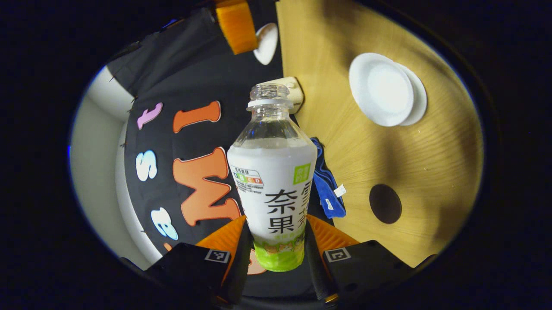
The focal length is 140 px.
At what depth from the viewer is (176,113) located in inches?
18.87

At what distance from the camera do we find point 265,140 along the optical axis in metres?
0.075

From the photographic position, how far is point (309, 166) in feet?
0.259

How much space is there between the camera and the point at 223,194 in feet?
1.853

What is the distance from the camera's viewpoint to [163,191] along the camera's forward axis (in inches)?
20.83

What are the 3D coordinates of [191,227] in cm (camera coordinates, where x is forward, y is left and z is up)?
(56.3, 46.3, -44.4)

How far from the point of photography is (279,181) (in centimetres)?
7.4

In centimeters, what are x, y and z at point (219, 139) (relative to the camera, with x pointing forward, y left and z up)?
(53.8, 23.4, 8.4)

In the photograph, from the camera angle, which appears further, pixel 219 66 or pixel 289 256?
pixel 219 66

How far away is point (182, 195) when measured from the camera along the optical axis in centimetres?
54.2

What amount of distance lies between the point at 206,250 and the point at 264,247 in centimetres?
5.8

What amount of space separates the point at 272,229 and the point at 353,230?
37.6 cm

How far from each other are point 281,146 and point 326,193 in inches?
17.27

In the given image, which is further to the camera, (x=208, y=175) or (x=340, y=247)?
(x=208, y=175)

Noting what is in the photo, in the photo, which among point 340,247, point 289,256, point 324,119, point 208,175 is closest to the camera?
point 340,247

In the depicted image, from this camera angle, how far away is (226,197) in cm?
57.1

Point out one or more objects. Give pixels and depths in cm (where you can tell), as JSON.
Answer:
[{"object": "water bottle", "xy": [272, 180]}, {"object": "dark round coaster", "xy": [384, 203], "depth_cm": 17.6}, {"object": "blue cloth", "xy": [329, 189], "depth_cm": 41.8}, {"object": "white teacup", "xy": [382, 89]}, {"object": "wooden bench", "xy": [431, 146]}]

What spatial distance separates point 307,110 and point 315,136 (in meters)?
0.112
